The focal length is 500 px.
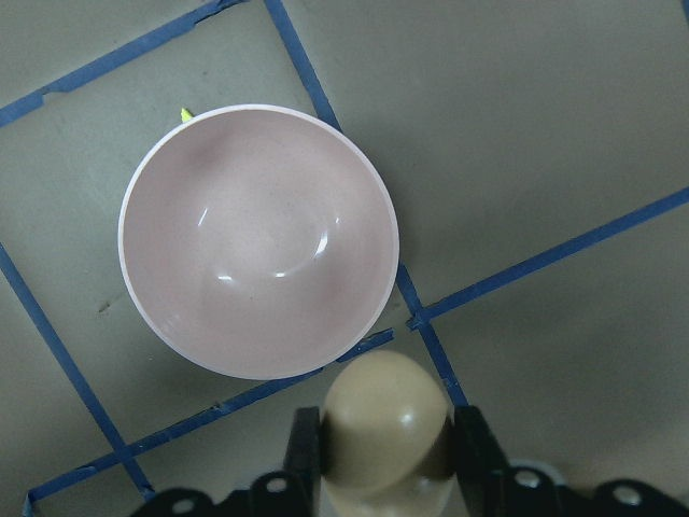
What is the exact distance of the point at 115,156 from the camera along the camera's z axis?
12.66 inches

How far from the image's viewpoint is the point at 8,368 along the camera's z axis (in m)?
0.346

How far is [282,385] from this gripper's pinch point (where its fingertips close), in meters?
0.203

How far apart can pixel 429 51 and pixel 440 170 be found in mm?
75

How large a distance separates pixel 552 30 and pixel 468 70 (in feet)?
0.188

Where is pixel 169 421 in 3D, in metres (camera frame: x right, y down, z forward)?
(-0.128, 0.117, 0.355)

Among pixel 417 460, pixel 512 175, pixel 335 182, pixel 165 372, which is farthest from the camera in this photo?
pixel 165 372

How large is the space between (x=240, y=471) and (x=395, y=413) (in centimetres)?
25.9

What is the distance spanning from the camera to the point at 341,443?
0.488 feet

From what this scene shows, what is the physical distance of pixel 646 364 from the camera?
0.353 meters

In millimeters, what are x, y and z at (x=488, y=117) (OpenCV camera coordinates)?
(89, -90, 321)

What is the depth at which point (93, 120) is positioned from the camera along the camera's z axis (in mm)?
317

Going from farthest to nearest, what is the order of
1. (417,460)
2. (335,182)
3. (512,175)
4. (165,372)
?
(165,372), (512,175), (335,182), (417,460)

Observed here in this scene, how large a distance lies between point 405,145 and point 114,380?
0.845 ft

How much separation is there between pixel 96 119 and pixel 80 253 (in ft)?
0.292

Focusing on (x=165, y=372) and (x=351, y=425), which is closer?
(x=351, y=425)

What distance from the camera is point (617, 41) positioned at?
1.028ft

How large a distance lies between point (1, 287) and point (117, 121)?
140 mm

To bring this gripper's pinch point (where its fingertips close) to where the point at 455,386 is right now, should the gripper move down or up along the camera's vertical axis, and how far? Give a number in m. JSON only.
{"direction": "down", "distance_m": 0.033}

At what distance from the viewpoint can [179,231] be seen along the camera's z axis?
0.306 m

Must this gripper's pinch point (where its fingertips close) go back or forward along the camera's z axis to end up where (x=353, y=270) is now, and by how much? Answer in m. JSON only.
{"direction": "forward", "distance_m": 0.150}

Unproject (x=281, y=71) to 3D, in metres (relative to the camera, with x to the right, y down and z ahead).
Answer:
(-0.043, -0.117, 0.314)

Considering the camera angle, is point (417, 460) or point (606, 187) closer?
point (417, 460)

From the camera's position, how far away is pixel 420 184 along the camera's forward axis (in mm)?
328

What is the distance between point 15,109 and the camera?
0.315 meters

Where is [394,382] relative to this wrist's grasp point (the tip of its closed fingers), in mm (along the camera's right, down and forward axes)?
(2, -20, -6)

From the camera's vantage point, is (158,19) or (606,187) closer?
(158,19)
